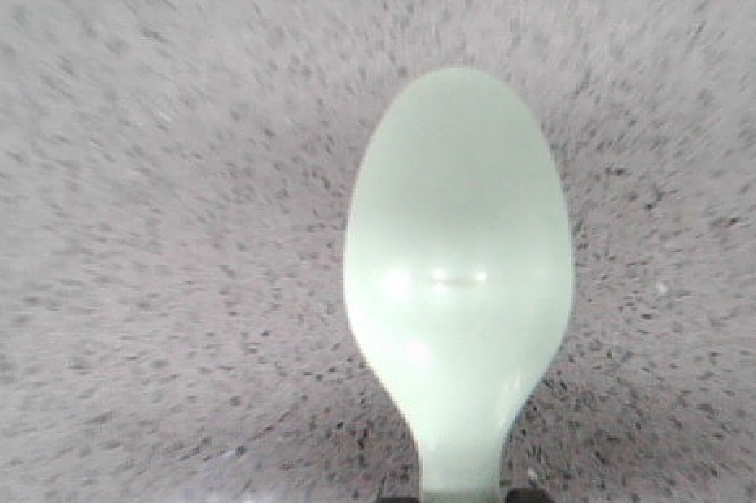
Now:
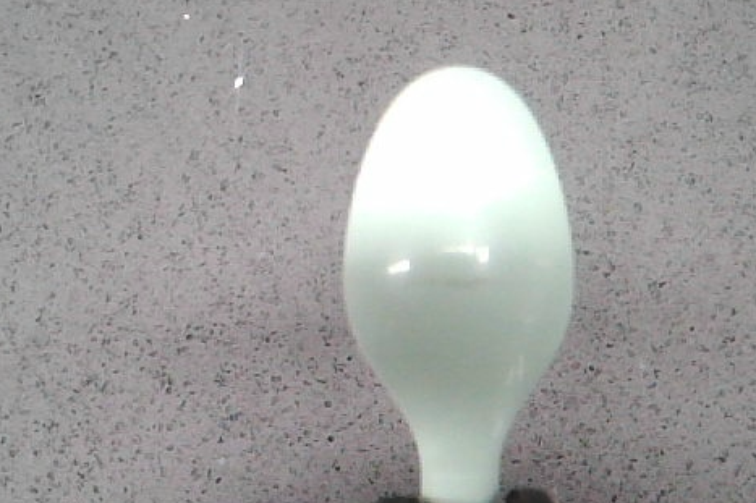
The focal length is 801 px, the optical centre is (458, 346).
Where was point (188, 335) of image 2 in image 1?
[33, 298]
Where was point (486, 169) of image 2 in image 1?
moved
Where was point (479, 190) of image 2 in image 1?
moved
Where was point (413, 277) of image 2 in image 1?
moved
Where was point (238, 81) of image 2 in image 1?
out of view
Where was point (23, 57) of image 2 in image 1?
out of view
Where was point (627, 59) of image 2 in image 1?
out of view
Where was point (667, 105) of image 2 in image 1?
out of view
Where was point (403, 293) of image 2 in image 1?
moved
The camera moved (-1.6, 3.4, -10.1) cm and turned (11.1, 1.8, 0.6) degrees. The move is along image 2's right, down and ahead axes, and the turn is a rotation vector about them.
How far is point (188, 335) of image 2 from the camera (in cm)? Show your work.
In image 1: (33, 298)
Lens distortion: small
Corrected for the turn = (33, 298) rotated by (-11.1, -1.8, -0.6) degrees = (-3, 459)
Disparity in x = -3 − 188 = -191 px
Pixels from centre = -3 − 458 = -461 px
Depth = (focal length × move right − pixels from centre × move ahead) ÷ disparity = (801 × (-1.6) − (-461) × (-10.1)) ÷ (-191) = (-1281.6 − 4656.1) ÷ (-191) = -5937.7 ÷ (-191) = 31.1 cm
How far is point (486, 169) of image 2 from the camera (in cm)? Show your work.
In image 1: it moved, so can't triangulate
Depth ≈ 11.3 cm
